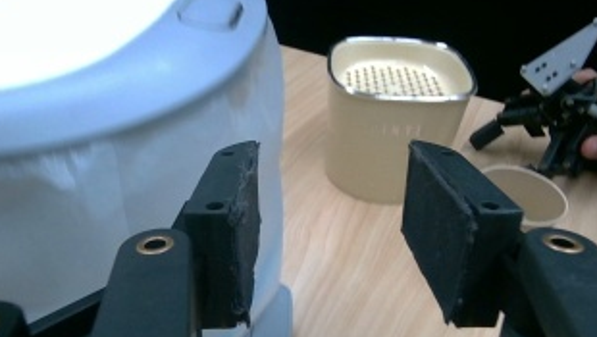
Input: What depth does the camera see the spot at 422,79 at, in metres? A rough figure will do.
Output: From where the picture was taken, the spot at 422,79 is about 0.46 metres away.
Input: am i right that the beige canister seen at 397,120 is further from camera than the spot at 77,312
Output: yes
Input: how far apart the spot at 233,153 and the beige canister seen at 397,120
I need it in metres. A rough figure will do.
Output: The vector from the spot at 233,153 to the beige canister seen at 397,120 has a length of 0.30 metres.
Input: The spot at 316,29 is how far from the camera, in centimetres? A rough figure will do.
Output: From the lens, the spot at 316,29 is about 118 centimetres away.
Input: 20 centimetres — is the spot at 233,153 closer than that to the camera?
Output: yes
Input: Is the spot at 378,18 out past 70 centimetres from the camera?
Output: yes
